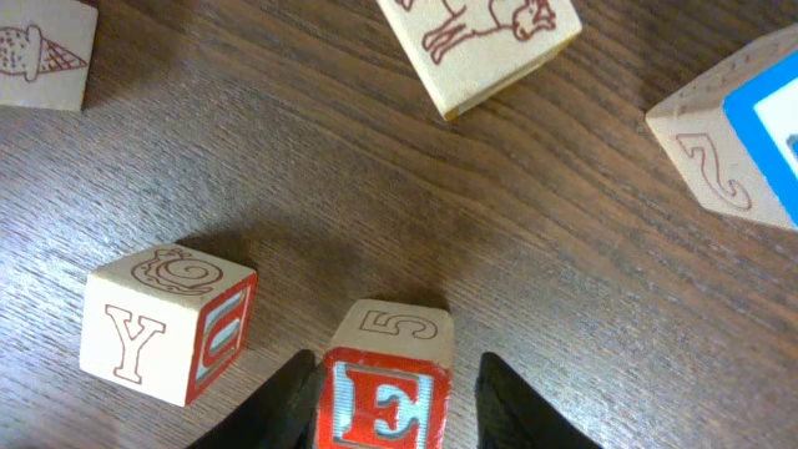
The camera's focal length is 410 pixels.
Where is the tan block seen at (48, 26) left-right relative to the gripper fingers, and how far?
Approximately 0.090 m to the left.
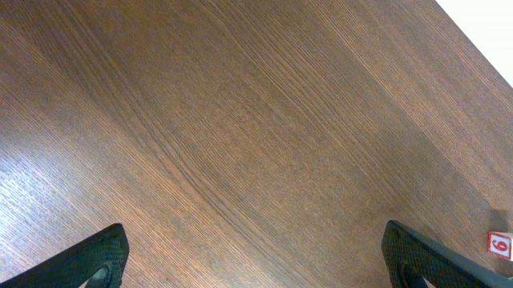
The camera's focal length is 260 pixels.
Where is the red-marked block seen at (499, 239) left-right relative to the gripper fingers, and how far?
Approximately 0.327 m to the right.
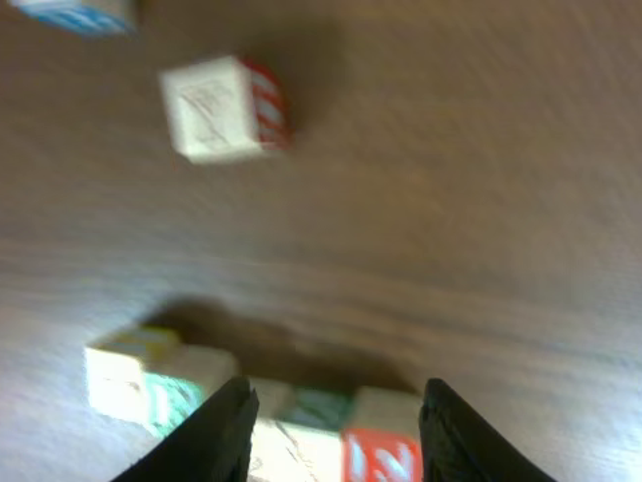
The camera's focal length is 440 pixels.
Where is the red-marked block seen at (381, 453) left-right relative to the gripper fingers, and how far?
Approximately 0.018 m to the right.
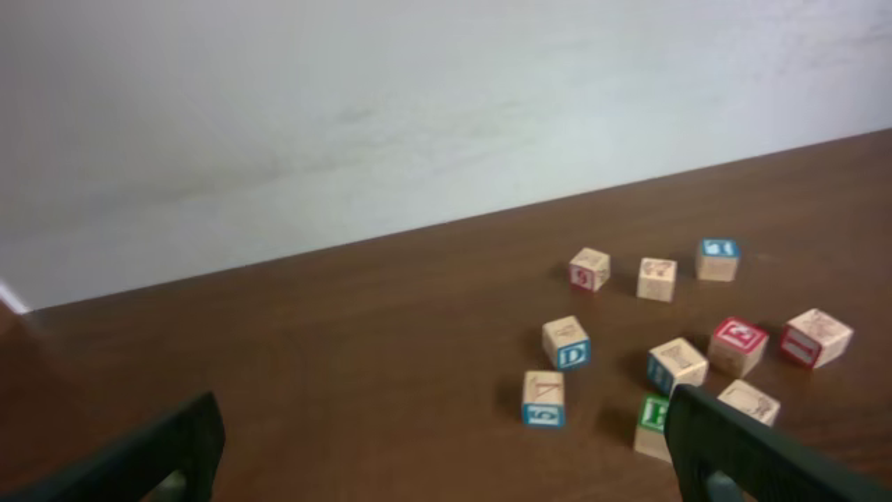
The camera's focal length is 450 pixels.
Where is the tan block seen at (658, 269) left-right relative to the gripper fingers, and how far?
Approximately 0.205 m to the right.
